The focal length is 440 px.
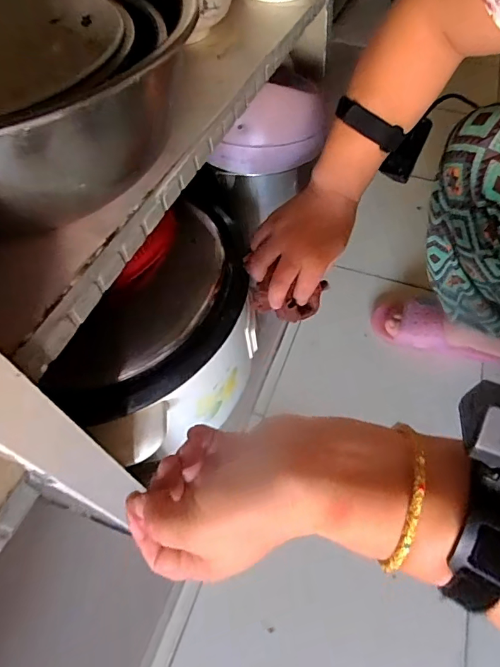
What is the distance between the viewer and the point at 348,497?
23.3cm

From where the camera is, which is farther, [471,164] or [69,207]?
[471,164]

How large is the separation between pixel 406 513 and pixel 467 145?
0.965 feet

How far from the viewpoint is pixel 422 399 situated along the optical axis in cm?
64.6

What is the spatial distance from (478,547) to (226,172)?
1.465 feet

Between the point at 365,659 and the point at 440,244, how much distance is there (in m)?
0.466

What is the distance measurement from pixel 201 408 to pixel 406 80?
389 mm

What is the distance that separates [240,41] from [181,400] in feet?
1.220

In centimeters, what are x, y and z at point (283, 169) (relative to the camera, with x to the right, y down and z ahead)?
(4.1, -20.4, 51.4)

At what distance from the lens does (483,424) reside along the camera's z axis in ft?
0.680

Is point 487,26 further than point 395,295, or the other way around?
point 395,295

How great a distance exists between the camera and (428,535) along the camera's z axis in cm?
22.4

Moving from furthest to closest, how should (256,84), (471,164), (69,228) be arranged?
(256,84) → (471,164) → (69,228)

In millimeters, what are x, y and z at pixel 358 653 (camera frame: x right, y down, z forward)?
(130, 339, 581)

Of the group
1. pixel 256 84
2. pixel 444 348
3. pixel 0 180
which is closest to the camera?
pixel 0 180

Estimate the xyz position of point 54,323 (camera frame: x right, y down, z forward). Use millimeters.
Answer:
(-109, -11, 278)

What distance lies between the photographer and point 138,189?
310mm

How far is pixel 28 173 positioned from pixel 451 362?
59.9 centimetres

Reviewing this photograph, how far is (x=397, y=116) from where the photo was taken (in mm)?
356

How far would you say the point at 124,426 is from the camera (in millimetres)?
437

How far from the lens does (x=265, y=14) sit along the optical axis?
17.68 inches

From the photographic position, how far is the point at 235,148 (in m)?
0.491

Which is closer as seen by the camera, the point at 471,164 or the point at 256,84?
the point at 471,164
